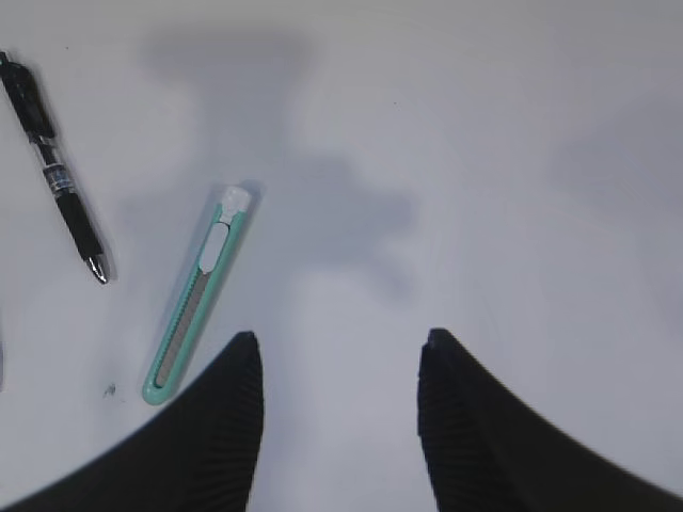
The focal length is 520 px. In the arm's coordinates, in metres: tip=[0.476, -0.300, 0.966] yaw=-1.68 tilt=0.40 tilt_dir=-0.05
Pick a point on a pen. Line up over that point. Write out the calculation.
Pen: pixel (17, 79)
Where the gripper would land: (340, 272)
Error right in the image ≈ -0.183 m
Error up in the image ≈ 0.111 m
Image right, in the arm's axes = (cos(yaw), sin(yaw)) = (cos(-1.68), sin(-1.68)) = (-0.109, -0.994)
Image up, in the arm's axes = (-sin(yaw), cos(yaw)) = (0.994, -0.109)
Move = error right * image right + error up * image up = -0.183 * (-0.109, -0.994) + 0.111 * (0.994, -0.109) = (0.130, 0.170) m
Target = tip + move = (0.476, -0.300) + (0.130, 0.170) = (0.606, -0.130) m
Length of the move = sqrt(0.130^2 + 0.170^2) = 0.214 m
Lined up to begin with (within 0.02 m)? 0.214 >= 0.02, so no
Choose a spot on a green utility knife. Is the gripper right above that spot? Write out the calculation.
Green utility knife: pixel (203, 285)
Where the gripper would land: (340, 272)
Error right in the image ≈ -0.076 m
Error up in the image ≈ -0.006 m
Image right, in the arm's axes = (cos(yaw), sin(yaw)) = (cos(-1.68), sin(-1.68)) = (-0.109, -0.994)
Image up, in the arm's axes = (-sin(yaw), cos(yaw)) = (0.994, -0.109)
Move = error right * image right + error up * image up = -0.076 * (-0.109, -0.994) + (-0.006) * (0.994, -0.109) = (0.002, 0.076) m
Target = tip + move = (0.476, -0.300) + (0.002, 0.076) = (0.478, -0.224) m
Length of the move = sqrt(0.002^2 + 0.076^2) = 0.076 m
Lined up (within 0.02 m)? 0.076 >= 0.02, so no
